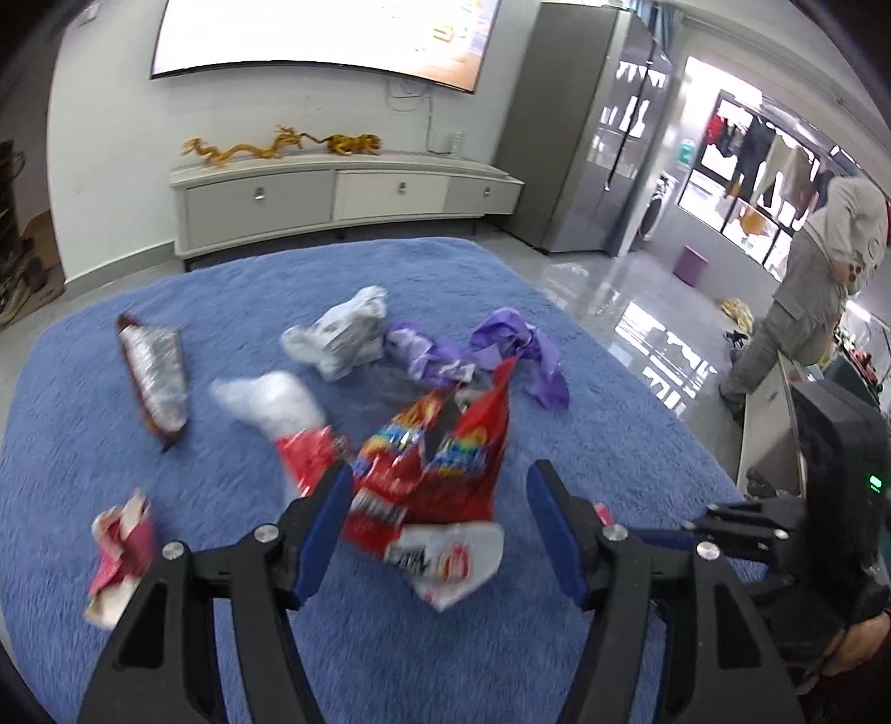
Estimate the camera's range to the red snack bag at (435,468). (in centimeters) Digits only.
13.9

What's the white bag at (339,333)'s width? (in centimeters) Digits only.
4.1

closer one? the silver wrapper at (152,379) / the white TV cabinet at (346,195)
silver wrapper

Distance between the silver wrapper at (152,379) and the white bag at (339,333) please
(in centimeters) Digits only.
12.3

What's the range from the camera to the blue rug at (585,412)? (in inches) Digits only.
9.4

